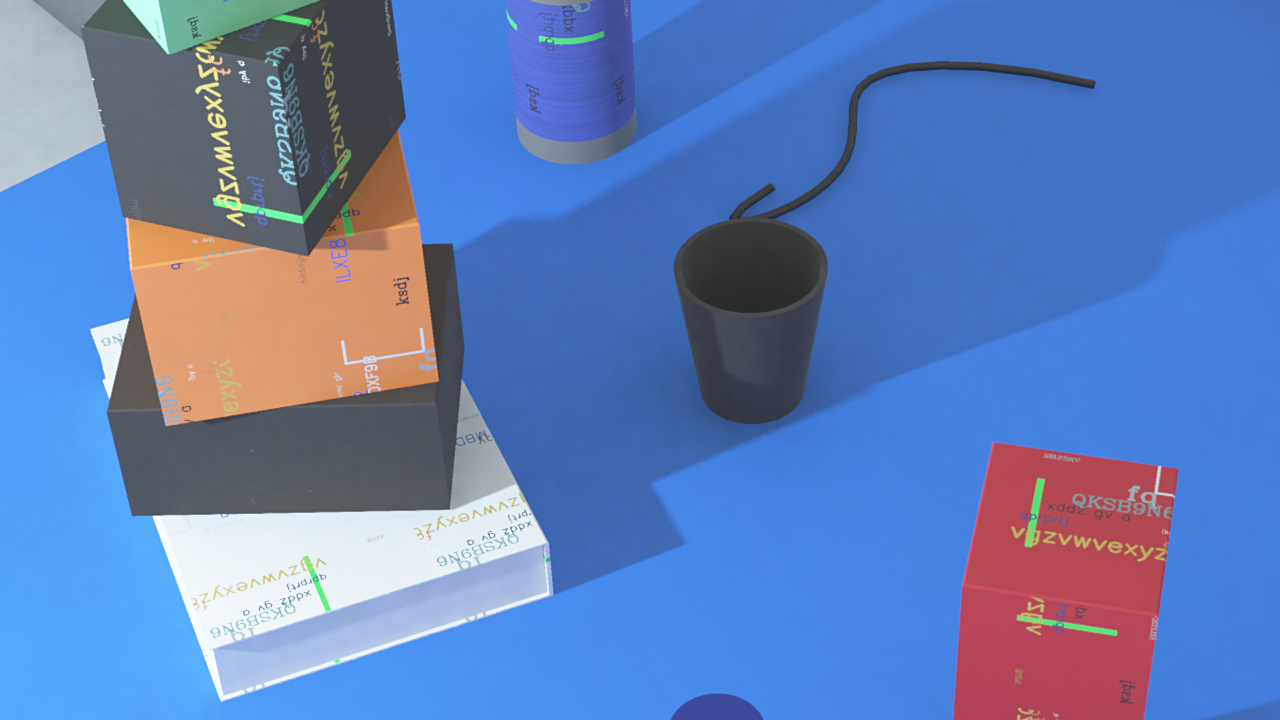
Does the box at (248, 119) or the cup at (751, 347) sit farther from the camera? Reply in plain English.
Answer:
The cup.
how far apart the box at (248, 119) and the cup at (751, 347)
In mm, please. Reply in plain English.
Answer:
Close to 289 millimetres.
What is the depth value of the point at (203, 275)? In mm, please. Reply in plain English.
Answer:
I'd say 1036 millimetres.
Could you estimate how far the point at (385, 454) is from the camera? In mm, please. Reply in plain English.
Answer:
Its depth is about 1110 millimetres.
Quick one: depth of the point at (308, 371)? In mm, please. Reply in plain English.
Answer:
Close to 1081 millimetres.
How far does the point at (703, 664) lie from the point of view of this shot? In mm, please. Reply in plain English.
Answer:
Roughly 1107 millimetres.
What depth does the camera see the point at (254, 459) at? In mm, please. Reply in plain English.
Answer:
Roughly 1113 millimetres from the viewpoint.
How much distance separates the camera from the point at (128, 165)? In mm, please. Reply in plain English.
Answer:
I'd say 1028 millimetres.
